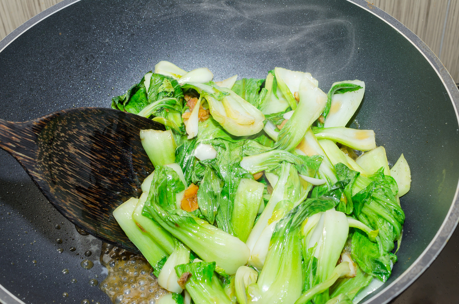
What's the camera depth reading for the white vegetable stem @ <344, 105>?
12.2 inches
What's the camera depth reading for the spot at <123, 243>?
10.4 inches
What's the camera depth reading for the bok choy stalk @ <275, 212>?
9.8 inches
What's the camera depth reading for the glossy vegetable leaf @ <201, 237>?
9.5 inches
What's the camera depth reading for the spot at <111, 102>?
13.6 inches
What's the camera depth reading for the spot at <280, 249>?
9.3 inches
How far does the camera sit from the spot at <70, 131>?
9.8 inches
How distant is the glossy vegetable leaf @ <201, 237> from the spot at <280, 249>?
2.0 inches
